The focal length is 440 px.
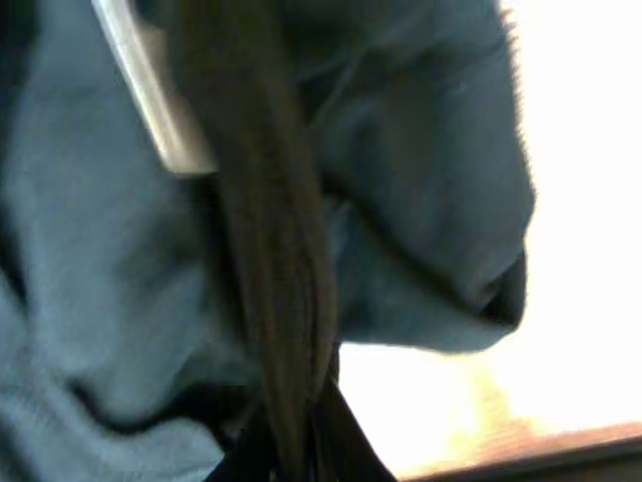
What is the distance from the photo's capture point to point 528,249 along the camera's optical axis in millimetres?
192

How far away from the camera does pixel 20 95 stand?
0.154 m

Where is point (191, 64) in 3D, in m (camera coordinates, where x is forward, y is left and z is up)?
(0.145, 0.044, 0.060)

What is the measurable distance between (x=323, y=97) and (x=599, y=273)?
15.2cm

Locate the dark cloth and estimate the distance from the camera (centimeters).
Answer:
[26,269], 18.1 centimeters

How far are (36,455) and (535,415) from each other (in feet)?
0.933

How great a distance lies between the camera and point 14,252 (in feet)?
0.589

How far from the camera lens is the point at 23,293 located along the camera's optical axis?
0.186 metres

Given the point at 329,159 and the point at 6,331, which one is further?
the point at 6,331

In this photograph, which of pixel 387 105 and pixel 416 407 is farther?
pixel 416 407

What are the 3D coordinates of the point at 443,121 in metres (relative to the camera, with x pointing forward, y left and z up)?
(0.161, -0.045, 0.044)

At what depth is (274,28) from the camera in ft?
0.462

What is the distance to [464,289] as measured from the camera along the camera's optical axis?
188 mm

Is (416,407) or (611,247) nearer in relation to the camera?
(611,247)

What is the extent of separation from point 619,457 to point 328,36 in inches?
12.10

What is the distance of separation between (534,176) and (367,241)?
2.71 inches

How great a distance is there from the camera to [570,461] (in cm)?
28.4

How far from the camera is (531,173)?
170mm
